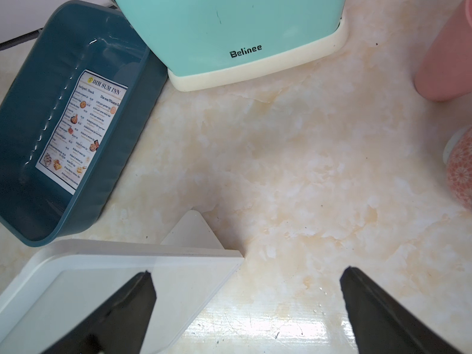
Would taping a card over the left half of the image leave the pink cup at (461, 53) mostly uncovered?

yes

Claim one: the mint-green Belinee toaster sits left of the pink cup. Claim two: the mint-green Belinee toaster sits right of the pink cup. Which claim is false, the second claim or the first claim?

the second claim

